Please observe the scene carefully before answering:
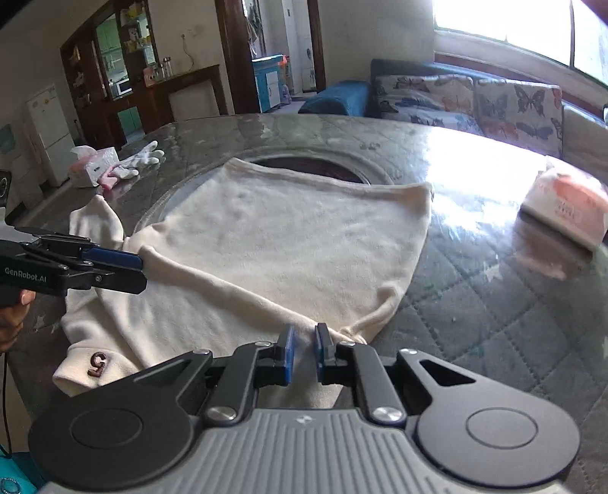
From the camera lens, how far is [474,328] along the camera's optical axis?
16.8 cm

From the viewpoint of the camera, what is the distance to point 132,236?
10.08 inches

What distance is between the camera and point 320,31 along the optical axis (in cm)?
145.4

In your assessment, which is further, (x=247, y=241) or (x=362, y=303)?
(x=247, y=241)

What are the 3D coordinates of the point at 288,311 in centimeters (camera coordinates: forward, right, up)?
(17.2, -1.0, -2.8)

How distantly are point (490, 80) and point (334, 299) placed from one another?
1.81 metres

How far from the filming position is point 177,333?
7.30 inches

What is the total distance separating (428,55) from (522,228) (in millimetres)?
1925

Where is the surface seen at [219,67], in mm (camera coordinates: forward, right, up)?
(1789, -690, 1598)

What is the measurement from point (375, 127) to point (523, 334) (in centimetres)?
43.5

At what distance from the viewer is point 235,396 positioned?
6.3 cm

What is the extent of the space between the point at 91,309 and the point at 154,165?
347 mm

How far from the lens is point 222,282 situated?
205mm

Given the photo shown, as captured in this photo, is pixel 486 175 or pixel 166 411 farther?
pixel 486 175

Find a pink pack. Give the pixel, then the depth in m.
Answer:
(91, 171), 0.413 m

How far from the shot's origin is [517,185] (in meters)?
0.30

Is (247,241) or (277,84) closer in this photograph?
(247,241)

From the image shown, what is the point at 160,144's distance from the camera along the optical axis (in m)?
0.54

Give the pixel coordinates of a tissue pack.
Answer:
[566,205]
